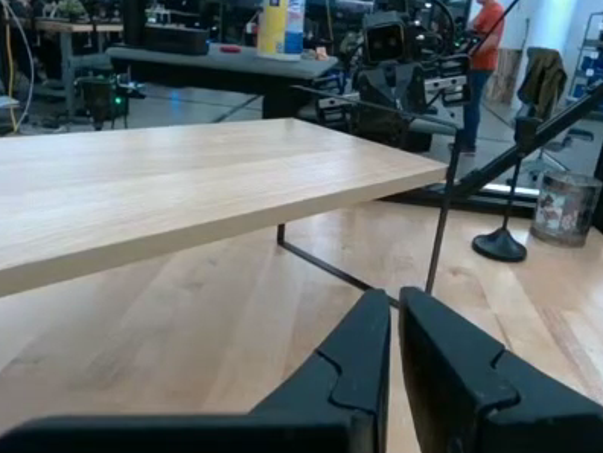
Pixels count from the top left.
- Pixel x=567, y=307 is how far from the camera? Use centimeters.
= 48.4
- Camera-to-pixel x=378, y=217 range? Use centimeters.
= 67.8
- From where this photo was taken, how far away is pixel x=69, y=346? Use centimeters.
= 38.0
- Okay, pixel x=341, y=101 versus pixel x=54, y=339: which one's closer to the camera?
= pixel x=54, y=339
